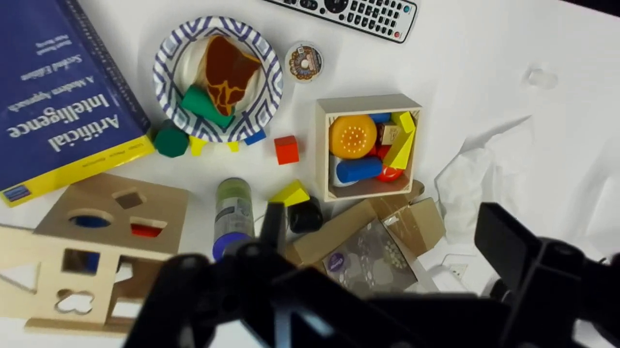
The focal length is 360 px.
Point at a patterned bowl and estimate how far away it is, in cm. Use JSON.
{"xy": [269, 91], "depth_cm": 45.5}
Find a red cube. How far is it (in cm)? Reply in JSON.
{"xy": [286, 150], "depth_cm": 49.6}
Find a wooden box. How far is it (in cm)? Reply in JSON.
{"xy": [107, 271], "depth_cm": 40.7}
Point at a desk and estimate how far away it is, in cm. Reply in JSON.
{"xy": [465, 58], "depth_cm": 51.5}
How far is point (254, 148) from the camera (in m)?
0.52
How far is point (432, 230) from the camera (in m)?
0.63
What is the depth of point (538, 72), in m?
0.55
